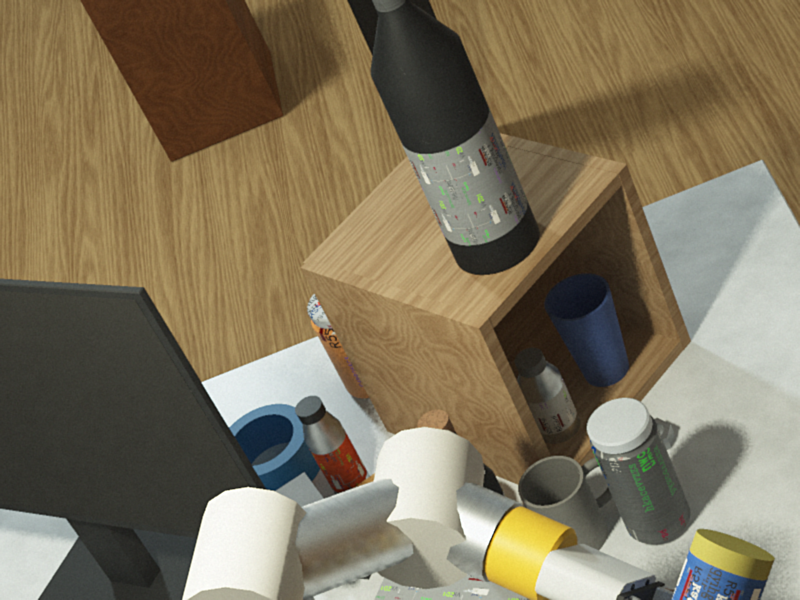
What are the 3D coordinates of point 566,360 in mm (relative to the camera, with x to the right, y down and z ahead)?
(181, 66, 2055)

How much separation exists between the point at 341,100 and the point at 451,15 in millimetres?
315

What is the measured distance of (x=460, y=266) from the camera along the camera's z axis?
1.844 meters

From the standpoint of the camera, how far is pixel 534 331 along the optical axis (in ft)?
6.915

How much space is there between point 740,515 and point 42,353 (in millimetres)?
683

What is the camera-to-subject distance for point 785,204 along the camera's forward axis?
213.4cm

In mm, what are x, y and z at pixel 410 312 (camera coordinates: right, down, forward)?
(10, 12, 1845)

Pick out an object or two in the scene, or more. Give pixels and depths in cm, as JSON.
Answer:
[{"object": "bottle", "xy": [330, 445], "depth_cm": 198.2}, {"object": "mug", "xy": [566, 497], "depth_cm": 189.1}]

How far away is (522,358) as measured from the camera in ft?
6.311

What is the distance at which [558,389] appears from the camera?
1930 mm

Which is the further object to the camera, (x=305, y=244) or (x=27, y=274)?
(x=27, y=274)

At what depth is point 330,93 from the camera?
402.2cm

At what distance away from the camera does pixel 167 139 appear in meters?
4.009

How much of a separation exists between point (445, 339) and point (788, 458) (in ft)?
1.175

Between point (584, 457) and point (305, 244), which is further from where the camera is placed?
point (305, 244)

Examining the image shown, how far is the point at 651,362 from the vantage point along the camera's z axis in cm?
200.6

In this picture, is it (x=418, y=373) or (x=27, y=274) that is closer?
(x=418, y=373)

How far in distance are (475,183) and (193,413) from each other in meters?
0.334
